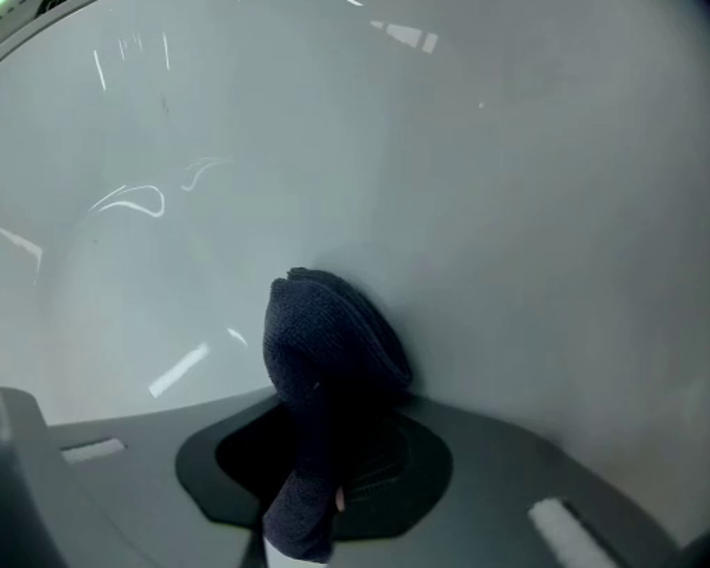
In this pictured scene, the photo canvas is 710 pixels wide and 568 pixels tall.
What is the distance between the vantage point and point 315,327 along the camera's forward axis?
95 mm

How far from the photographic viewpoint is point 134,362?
8.06 inches

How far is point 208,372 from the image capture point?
20.7 cm

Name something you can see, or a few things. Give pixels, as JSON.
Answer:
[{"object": "cloth", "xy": [330, 340]}]

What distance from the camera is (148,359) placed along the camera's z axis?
0.693 ft
